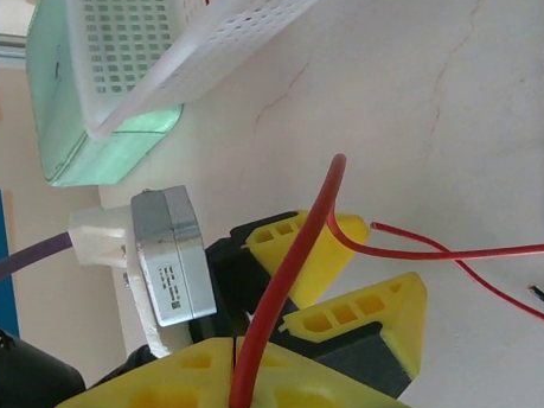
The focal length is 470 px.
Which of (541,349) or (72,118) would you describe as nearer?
(541,349)

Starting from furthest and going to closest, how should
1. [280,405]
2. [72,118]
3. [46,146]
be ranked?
1. [46,146]
2. [72,118]
3. [280,405]

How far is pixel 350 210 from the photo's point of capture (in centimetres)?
31.4

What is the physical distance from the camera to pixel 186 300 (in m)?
0.17

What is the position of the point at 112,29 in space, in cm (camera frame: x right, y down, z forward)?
(-15.0, -16.4, 42.1)

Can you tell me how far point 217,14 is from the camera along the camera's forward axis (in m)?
0.23

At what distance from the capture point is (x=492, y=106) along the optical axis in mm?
238

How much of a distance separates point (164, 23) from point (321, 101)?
210 millimetres

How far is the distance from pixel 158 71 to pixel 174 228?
154 millimetres

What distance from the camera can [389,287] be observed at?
20.0 centimetres

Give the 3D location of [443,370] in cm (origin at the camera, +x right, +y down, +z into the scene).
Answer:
(9.6, 9.4, 27.2)

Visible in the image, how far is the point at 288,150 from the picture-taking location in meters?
0.36

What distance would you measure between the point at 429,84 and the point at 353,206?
9.0cm

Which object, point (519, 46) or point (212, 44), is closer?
point (519, 46)

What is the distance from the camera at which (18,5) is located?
2.126ft

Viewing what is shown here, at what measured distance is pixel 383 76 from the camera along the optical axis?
0.28 metres

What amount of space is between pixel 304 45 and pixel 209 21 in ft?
0.36

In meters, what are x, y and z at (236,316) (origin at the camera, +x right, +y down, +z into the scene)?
(-0.017, 0.051, 0.214)

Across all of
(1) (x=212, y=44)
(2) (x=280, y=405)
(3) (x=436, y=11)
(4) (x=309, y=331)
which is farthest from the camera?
(1) (x=212, y=44)

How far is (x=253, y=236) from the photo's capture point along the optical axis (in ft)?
0.81

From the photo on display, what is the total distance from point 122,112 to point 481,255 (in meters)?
0.25

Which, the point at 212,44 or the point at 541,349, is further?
the point at 212,44

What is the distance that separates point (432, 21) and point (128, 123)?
296 millimetres
